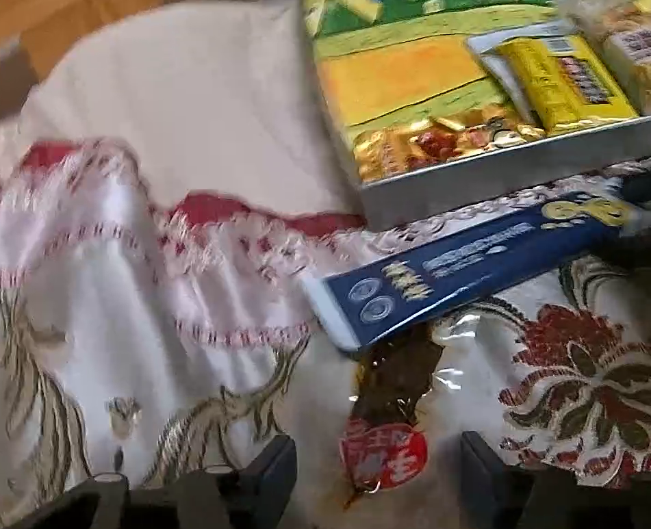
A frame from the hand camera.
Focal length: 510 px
[request] Give the depth of the point at (622, 40) relative to the camera. Report lengths in cm.
[reply] About 23.7 centimeters
[request] Out of the small red-labelled sweet seen at (383, 454) and the point at (574, 300), which is closer in?
[reply] The small red-labelled sweet seen at (383, 454)
[request] Would the point at (480, 289) be more than 36 centimeters from the camera in this shot? Reply YES or NO.
[reply] NO
[request] Which is closer: the point at (10, 105), the point at (487, 42)?
[reply] The point at (487, 42)
